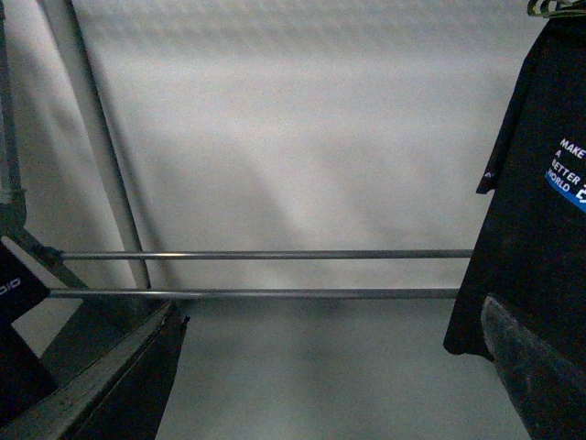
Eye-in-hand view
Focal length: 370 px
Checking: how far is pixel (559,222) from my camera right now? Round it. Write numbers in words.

twenty-four inches

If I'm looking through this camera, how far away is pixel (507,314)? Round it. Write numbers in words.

three inches

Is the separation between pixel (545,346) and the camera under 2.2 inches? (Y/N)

N

